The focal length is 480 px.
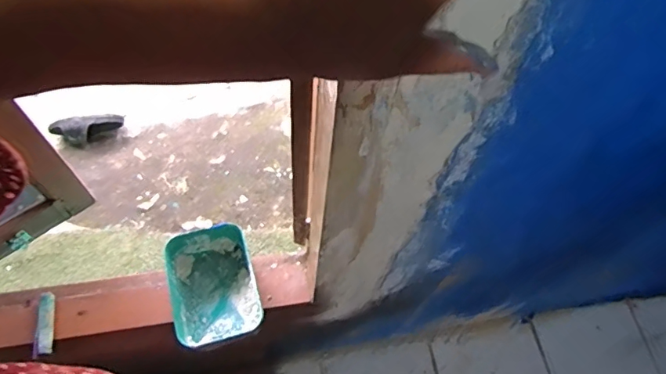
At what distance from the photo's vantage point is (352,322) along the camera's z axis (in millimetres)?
1026

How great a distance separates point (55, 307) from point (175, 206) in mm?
679

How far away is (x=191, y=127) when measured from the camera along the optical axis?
1669mm

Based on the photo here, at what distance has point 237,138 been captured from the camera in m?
1.648

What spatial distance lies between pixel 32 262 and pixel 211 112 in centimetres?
73.2

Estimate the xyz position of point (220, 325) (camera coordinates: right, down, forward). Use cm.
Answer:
(-20.1, 24.8, 84.9)

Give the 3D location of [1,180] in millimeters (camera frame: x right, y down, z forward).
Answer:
(-218, -4, 310)

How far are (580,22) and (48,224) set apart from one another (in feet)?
3.127

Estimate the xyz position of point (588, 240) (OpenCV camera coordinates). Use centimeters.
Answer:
(43.9, 9.2, 82.7)

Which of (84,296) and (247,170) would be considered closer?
(84,296)

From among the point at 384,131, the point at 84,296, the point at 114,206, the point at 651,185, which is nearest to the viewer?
the point at 384,131

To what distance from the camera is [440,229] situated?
0.627 meters

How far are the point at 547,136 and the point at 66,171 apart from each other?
79.3 centimetres

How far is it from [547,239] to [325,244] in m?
0.383

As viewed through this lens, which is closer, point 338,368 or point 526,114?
point 526,114

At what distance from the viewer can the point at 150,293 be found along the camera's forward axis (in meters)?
0.905

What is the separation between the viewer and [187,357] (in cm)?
103.8

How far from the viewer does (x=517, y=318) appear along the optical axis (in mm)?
1355

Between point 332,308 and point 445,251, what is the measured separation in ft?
0.970

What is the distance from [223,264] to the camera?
0.904 meters

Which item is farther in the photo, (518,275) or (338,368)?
(338,368)

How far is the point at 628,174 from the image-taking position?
594 mm

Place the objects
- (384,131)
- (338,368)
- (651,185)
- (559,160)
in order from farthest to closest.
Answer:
1. (338,368)
2. (651,185)
3. (559,160)
4. (384,131)
